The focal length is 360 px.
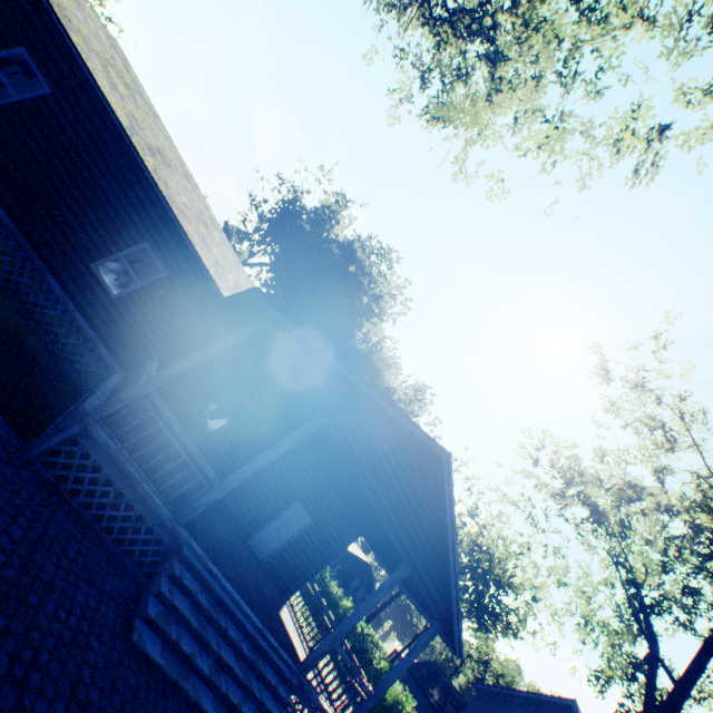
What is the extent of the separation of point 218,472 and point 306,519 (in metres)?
3.92

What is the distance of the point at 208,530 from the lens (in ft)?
29.0

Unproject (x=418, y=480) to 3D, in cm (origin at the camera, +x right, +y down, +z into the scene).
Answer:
(162, 326, 934)

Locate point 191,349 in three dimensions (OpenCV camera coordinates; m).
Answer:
(-5.16, -0.23, 11.12)

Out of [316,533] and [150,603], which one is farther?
[316,533]

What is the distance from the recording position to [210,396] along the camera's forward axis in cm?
1150

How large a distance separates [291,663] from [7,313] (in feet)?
34.3

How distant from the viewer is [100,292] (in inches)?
391

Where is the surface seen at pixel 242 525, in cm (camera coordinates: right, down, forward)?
(-397, 587, 1241)

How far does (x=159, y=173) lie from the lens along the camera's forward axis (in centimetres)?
989

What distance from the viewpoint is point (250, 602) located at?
27.5ft

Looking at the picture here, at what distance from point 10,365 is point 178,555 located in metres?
4.99

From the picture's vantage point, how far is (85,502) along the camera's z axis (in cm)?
653

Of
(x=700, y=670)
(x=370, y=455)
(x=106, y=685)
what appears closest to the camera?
(x=106, y=685)

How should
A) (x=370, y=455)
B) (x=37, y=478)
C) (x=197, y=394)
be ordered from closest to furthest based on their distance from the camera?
(x=37, y=478)
(x=370, y=455)
(x=197, y=394)

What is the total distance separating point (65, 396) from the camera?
338 inches

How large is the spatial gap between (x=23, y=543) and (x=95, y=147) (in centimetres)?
981

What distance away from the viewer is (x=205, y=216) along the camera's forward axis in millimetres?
13430

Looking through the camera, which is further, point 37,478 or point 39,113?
point 39,113

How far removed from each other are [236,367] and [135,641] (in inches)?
302

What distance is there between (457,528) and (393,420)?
4862 cm

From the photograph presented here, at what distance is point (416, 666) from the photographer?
103 ft

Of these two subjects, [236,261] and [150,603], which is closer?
[150,603]
